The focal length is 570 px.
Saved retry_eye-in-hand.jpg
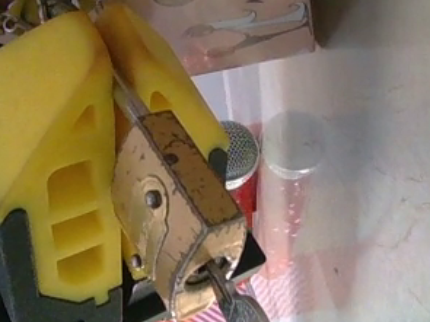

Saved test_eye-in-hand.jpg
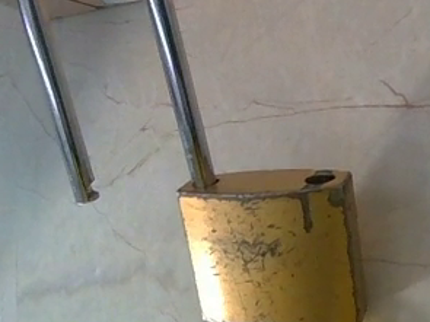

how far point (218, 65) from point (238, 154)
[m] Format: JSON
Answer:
{"value_m": 0.024}
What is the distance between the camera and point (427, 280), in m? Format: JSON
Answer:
{"value_m": 0.093}
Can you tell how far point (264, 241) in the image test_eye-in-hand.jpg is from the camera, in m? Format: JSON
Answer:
{"value_m": 0.092}
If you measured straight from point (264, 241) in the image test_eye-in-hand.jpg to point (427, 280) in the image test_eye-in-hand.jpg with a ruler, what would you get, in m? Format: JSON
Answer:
{"value_m": 0.028}
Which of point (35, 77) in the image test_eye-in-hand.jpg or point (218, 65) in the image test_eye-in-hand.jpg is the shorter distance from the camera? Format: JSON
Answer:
{"value": "point (218, 65) in the image test_eye-in-hand.jpg"}
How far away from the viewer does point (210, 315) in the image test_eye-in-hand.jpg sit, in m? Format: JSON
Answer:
{"value_m": 0.104}
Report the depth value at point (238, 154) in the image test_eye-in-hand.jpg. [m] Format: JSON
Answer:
{"value_m": 0.128}
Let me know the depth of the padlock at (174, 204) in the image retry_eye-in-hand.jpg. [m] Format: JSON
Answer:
{"value_m": 0.102}
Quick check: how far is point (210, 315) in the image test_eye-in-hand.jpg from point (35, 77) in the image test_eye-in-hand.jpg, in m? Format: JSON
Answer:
{"value_m": 0.132}
